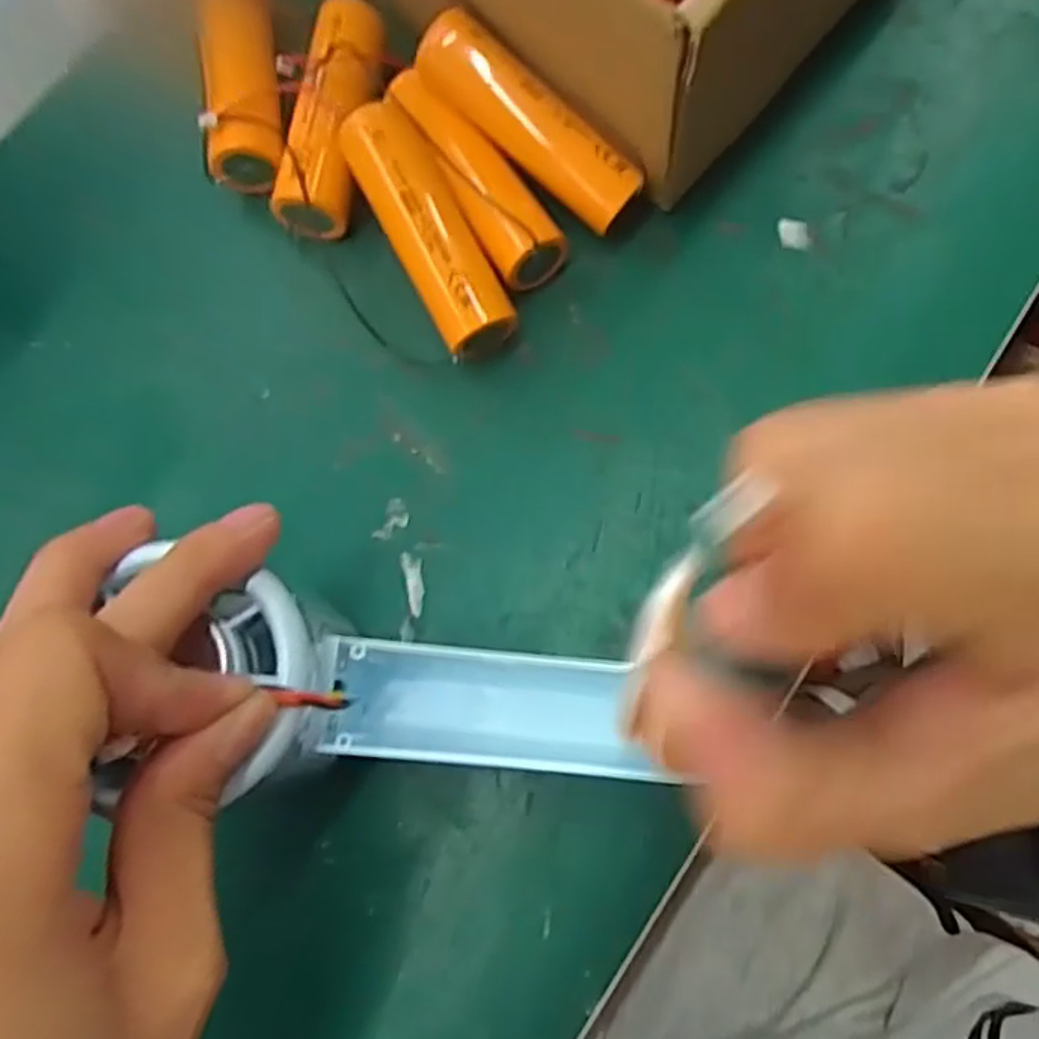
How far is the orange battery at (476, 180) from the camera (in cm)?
24.7
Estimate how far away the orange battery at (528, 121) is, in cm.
24.6
